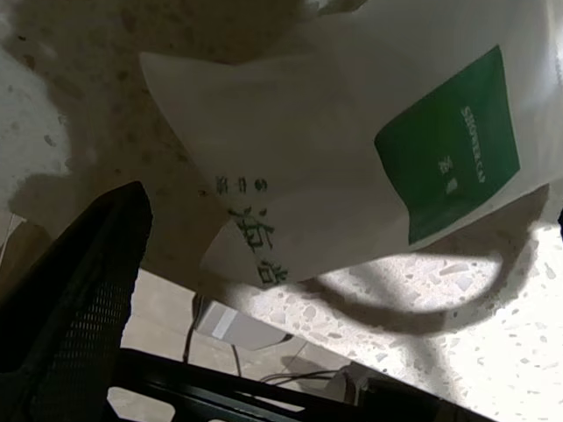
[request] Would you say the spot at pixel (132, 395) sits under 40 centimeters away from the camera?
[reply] yes
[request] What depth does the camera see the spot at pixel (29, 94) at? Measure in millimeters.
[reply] 137 millimeters
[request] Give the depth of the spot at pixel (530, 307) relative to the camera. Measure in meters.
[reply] 0.159 meters
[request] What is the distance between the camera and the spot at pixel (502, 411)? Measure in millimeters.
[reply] 183 millimeters
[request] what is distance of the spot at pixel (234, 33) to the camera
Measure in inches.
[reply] 4.9 inches
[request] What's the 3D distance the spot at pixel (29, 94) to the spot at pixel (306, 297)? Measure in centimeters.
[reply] 8.8 centimeters
